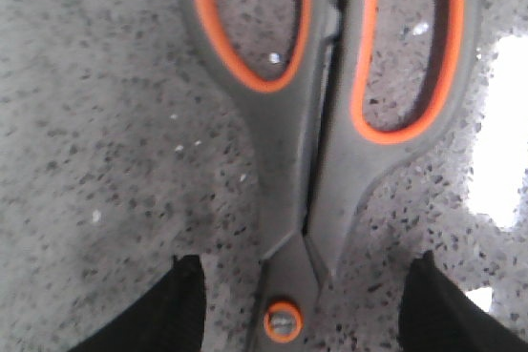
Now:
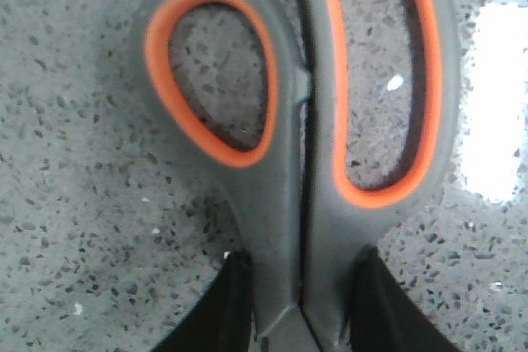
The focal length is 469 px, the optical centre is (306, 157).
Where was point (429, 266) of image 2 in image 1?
[432, 206]
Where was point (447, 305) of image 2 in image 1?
[445, 246]
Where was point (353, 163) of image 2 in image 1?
[372, 101]
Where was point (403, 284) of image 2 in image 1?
[405, 222]
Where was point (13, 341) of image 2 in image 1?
[30, 243]
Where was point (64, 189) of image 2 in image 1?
[100, 99]
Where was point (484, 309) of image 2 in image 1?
[480, 253]
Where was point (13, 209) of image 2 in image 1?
[50, 113]
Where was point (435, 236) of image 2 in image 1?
[441, 178]
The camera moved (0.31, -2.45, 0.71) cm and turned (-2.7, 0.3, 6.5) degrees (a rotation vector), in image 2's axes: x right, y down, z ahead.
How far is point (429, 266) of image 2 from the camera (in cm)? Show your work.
In image 1: (432, 206)
Lens distortion: small
Without the rotation = (432, 206) rotated by (2.7, -0.3, -6.5) degrees = (432, 169)
Disparity in y = 169 − 266 = -97 px
Pixels from centre = 169 − 157 = 12 px
Depth = (focal length × move down − pixels from centre × move ahead) ÷ disparity = (469 × (-2.45) − 12 × 0.71) ÷ (-97) = (-1149.05 − 8.52) ÷ (-97) = -1157.57 ÷ (-97) = 11.9 cm
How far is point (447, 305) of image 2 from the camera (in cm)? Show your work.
In image 1: (445, 246)
Lens distortion: small
Without the rotation = (445, 246) rotated by (2.7, -0.3, -6.5) degrees = (449, 207)
Disparity in y = 207 − 305 = -98 px
Pixels from centre = 207 − 157 = 50 px
Depth = (focal length × move down − pixels from centre × move ahead) ÷ disparity = (469 × (-2.45) − 50 × 0.71) ÷ (-98) = (-1149.05 − 35.5) ÷ (-98) = -1184.55 ÷ (-98) = 12.1 cm
